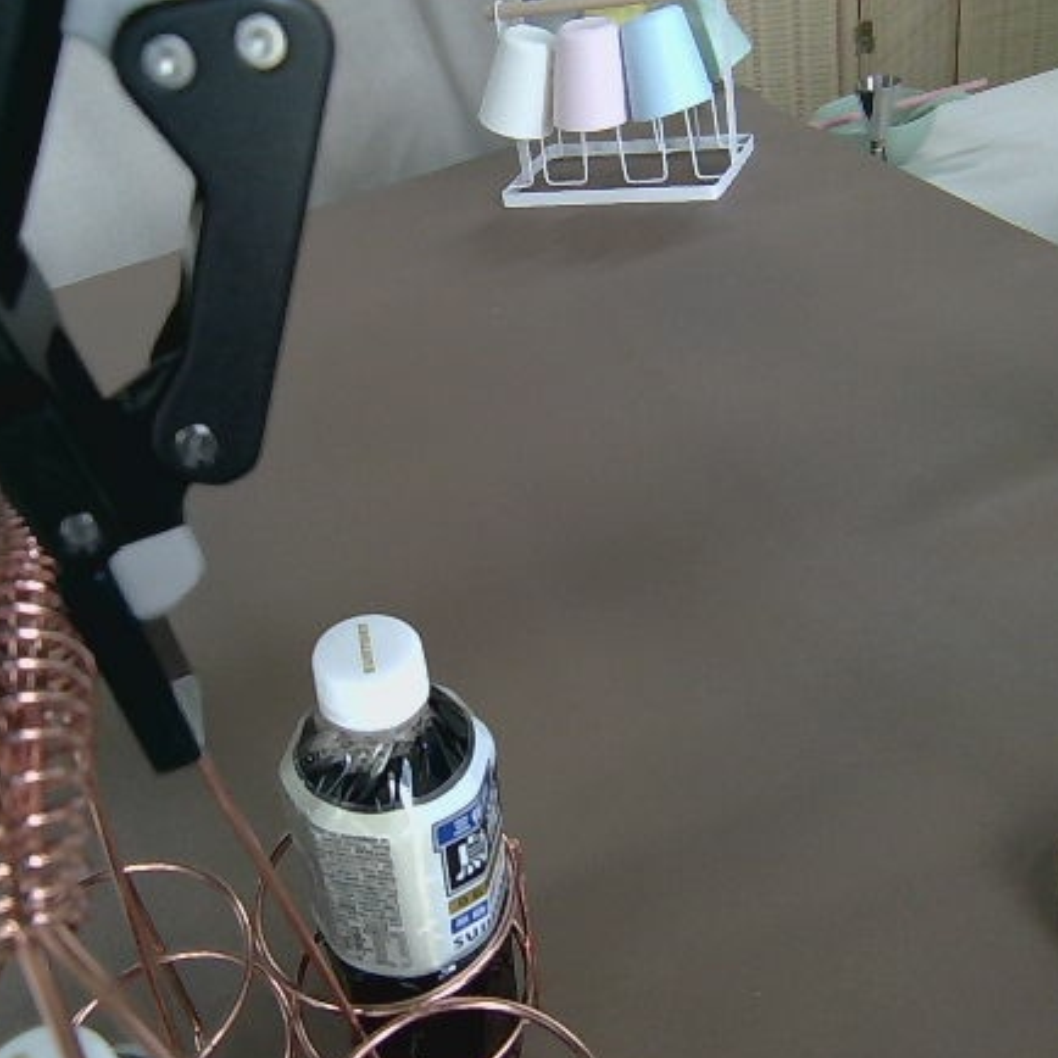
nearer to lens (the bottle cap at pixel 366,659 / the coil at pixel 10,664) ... the coil
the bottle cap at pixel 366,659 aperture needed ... 3.1 cm
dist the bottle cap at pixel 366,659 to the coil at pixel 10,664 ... 12.7 cm
